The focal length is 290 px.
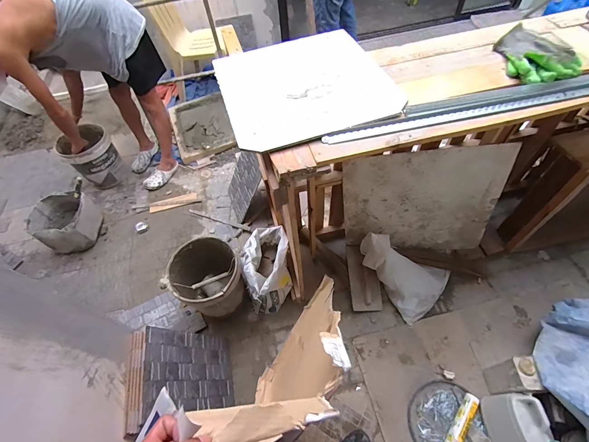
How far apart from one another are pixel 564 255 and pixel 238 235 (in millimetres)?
1646

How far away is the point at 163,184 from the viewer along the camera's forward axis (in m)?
1.90

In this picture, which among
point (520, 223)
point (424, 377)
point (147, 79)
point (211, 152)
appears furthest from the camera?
point (211, 152)

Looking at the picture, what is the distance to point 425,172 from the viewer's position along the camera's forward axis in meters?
1.17

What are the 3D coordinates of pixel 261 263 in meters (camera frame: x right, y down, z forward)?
(-0.162, 0.209, 1.441)

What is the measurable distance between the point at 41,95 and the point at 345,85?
1367mm

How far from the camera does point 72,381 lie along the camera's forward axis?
72.9 centimetres

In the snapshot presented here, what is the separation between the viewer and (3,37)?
1123 mm

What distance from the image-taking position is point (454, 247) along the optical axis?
146.5cm

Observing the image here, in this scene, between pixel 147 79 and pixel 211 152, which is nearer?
pixel 147 79

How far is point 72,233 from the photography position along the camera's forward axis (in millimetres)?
1525

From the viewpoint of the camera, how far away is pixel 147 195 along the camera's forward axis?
1.86 meters

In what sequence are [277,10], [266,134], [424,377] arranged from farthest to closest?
[277,10]
[424,377]
[266,134]

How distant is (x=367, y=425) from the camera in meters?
1.16

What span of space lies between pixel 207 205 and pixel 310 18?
1.31 m

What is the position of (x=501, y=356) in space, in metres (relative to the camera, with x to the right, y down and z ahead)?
(0.860, 0.561, 1.219)

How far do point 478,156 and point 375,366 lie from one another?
3.096 feet

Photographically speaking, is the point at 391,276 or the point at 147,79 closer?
the point at 391,276

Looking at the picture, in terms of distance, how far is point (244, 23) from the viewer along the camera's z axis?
224.9 centimetres

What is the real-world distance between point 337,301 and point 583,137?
1.16 meters

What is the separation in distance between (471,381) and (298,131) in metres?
1.22

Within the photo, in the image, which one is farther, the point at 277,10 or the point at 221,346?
the point at 277,10

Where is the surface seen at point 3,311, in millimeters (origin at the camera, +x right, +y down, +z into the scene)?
(-593, 184, 601)
